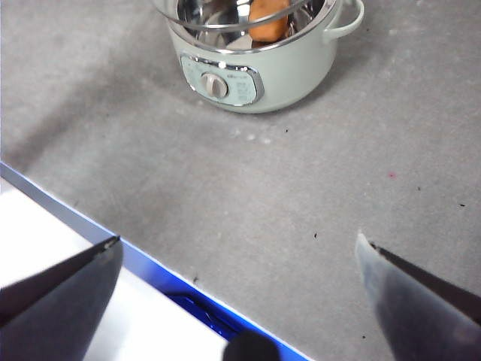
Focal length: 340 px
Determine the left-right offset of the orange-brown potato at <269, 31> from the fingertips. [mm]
Right: 34 millimeters
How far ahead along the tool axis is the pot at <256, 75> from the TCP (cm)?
33.2 centimeters
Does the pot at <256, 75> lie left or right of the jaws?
Right
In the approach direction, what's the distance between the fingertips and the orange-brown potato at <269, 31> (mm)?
413 millimeters
